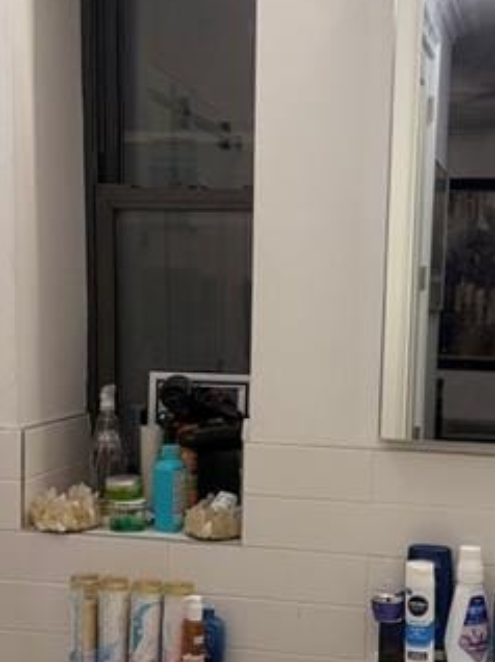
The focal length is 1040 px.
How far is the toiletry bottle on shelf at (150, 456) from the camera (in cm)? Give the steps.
Edge pixels: (148, 416), (150, 508)
True size ≈ 19.5 cm
Size in the image = sqrt((150 - 148)^2 + (508 - 416)^2) = 92 px
Depth = focal length * true size / size in the image = 1040 * 19.5 / 92 = 220.4 cm
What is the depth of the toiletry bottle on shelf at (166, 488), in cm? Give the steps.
Edge pixels: (170, 443), (167, 533)
True size ≈ 18.3 cm
Size in the image = sqrt((170 - 167)^2 + (533 - 443)^2) = 90 px
Depth = focal length * true size / size in the image = 1040 * 18.3 / 90 = 211.5 cm
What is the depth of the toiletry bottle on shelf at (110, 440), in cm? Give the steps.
Edge pixels: (103, 385), (102, 496)
True size ≈ 23.8 cm
Size in the image = sqrt((103 - 102)^2 + (496 - 385)^2) = 111 px
Depth = focal length * true size / size in the image = 1040 * 23.8 / 111 = 223.0 cm
